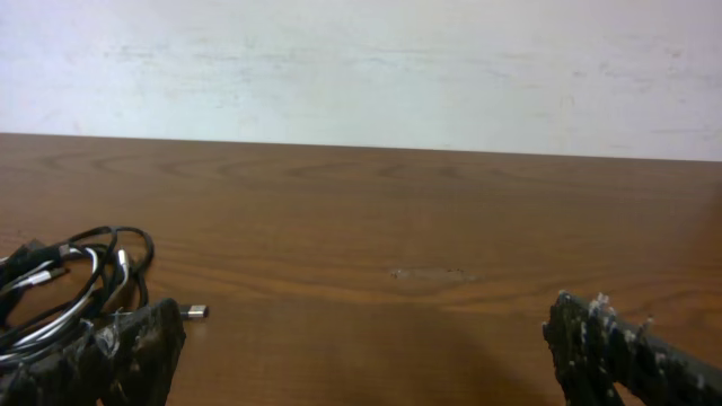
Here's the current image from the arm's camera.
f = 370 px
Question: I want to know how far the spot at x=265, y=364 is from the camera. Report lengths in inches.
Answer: 10.6 inches

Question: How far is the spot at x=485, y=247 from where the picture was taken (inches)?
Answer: 15.2 inches

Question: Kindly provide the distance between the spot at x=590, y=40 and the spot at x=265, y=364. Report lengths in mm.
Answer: 572 millimetres

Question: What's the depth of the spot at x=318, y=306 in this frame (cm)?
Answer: 31.8 centimetres

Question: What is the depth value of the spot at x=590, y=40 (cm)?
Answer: 50.3 centimetres

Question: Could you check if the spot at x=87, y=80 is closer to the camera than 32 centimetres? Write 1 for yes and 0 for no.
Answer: 0

